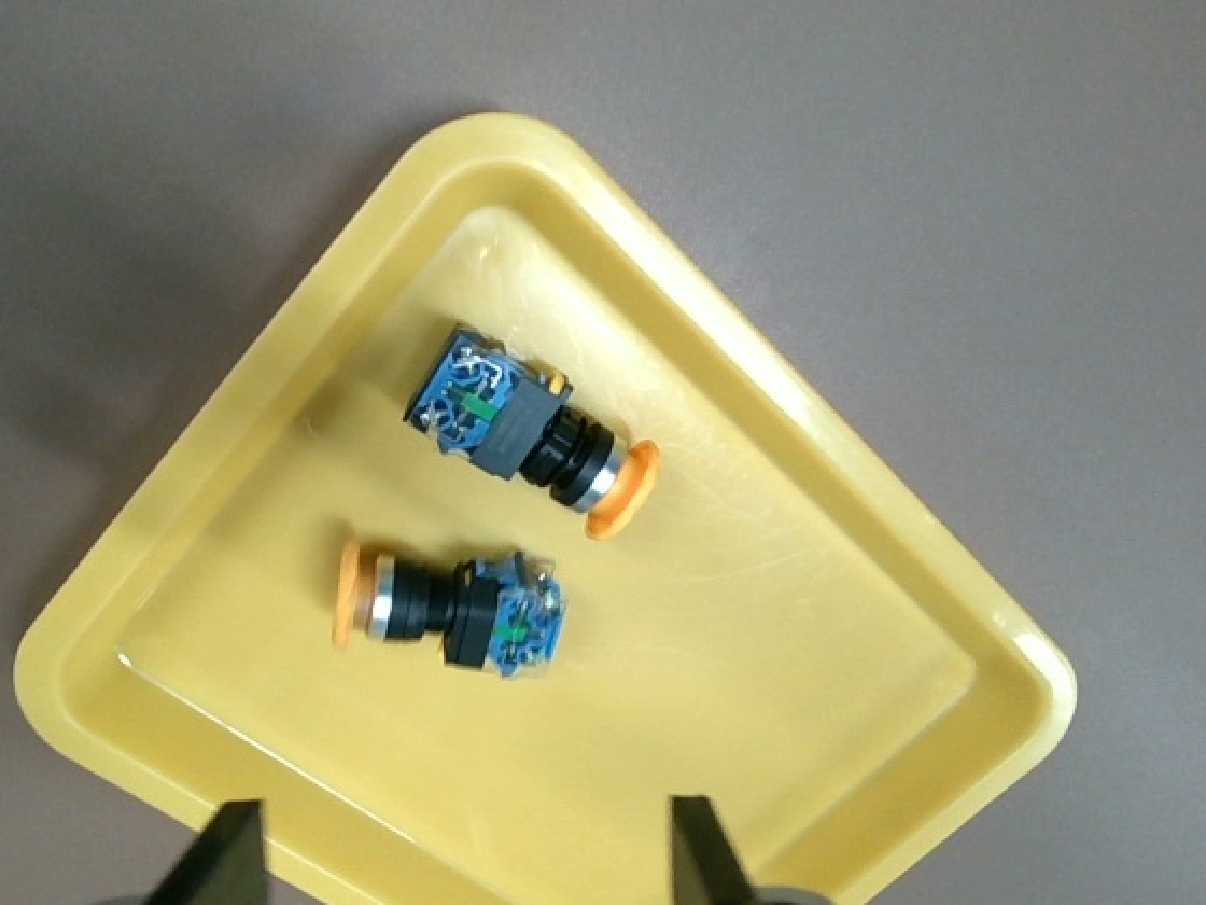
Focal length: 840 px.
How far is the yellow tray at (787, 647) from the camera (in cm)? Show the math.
Actual size: about 25.9 cm
Edges: (296, 884), (800, 380)
Size in the image = sqrt((800 - 296)^2 + (884 - 380)^2) = 713 px
Depth = focal length * actual size / size in the image = 840 * 25.9 / 713 = 30.5 cm
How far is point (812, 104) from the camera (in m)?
0.259
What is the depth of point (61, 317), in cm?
26.1
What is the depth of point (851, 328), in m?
0.287
